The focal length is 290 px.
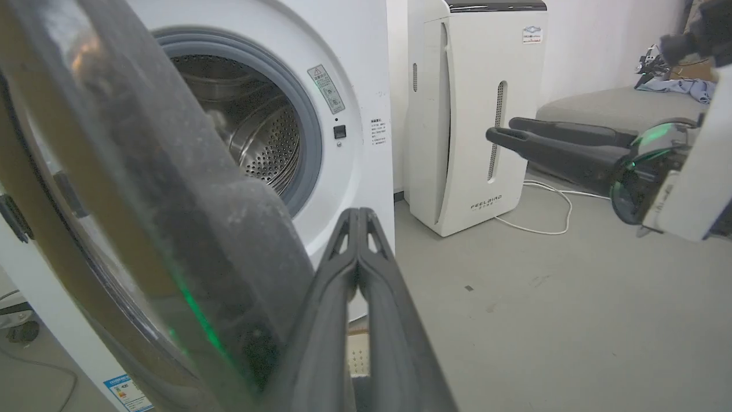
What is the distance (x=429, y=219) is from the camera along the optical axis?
101.3 centimetres

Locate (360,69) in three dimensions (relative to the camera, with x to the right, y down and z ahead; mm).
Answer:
(-10, -218, 445)

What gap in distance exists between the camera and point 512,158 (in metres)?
0.922

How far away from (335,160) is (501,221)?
781 millimetres

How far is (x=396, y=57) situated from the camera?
3.171 ft

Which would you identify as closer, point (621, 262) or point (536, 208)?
point (621, 262)

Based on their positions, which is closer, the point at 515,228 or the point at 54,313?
the point at 54,313

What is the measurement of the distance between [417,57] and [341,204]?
22.06 inches

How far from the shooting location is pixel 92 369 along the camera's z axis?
0.463 metres

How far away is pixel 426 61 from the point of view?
803mm

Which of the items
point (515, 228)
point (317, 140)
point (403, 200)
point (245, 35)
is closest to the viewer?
point (245, 35)

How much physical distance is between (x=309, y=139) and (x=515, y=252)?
2.459 ft

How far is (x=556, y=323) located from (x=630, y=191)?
2.213 ft

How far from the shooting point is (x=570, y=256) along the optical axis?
0.859m

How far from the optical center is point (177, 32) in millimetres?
343

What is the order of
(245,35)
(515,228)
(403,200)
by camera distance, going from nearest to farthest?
(245,35) → (515,228) → (403,200)

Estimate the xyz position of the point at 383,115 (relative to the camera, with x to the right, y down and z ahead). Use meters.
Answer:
(0.030, -0.157, 0.492)

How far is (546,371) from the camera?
0.571m

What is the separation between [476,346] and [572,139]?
590mm

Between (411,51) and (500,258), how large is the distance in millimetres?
692

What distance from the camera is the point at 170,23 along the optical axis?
336mm

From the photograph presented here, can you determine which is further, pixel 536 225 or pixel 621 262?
pixel 536 225

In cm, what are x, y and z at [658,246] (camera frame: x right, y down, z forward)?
(93.3, 13.0, 86.5)
